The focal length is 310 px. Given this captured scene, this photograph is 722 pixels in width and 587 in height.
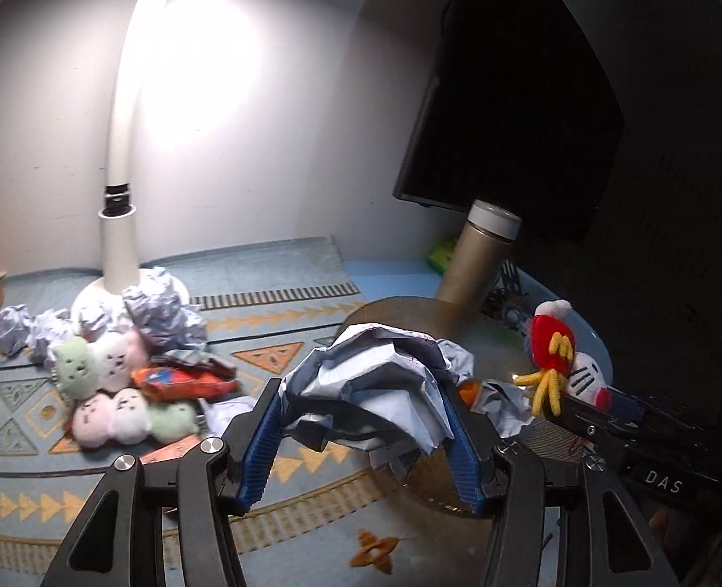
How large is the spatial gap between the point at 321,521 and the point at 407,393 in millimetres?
174

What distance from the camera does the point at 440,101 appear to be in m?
0.35

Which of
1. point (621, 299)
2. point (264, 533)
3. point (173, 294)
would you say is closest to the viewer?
point (264, 533)

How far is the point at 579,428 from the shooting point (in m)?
0.13

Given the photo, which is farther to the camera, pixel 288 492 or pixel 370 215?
pixel 370 215

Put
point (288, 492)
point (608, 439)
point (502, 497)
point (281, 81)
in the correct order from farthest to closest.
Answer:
point (281, 81), point (288, 492), point (608, 439), point (502, 497)

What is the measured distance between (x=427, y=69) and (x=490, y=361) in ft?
1.55

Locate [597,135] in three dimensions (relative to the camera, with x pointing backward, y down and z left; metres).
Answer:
(-0.573, -0.427, -0.625)

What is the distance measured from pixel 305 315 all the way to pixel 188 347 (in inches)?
6.89

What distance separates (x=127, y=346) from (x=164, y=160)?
0.806 feet

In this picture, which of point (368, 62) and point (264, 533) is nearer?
point (264, 533)

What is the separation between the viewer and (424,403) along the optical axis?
0.09 meters

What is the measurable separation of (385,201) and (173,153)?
36.3 cm

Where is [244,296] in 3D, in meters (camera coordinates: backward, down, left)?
(-0.400, 0.003, 0.156)

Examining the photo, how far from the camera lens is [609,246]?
820 millimetres

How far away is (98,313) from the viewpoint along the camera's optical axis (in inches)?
8.09

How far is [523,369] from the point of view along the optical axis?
0.34 m

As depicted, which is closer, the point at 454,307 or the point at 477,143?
the point at 454,307

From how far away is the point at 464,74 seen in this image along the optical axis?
1.104 ft

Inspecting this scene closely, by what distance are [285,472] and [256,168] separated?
0.38 m

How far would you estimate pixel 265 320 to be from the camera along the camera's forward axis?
0.37 metres

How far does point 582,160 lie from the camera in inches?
23.62

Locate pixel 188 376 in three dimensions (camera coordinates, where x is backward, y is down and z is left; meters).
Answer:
(-0.219, 0.066, 0.140)
